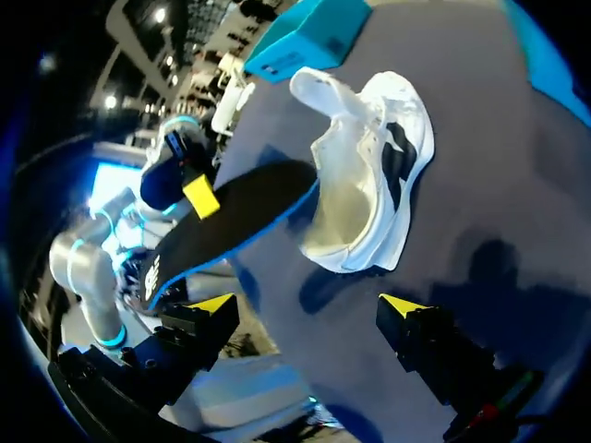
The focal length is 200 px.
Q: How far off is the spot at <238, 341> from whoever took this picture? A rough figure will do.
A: 205 centimetres
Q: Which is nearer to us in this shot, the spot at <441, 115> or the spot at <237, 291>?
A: the spot at <441, 115>
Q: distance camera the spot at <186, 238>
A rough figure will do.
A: 15 centimetres
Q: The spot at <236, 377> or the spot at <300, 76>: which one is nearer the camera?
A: the spot at <300, 76>
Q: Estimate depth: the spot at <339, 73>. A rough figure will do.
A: 34 centimetres
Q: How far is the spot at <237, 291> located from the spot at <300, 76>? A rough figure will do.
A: 191 centimetres
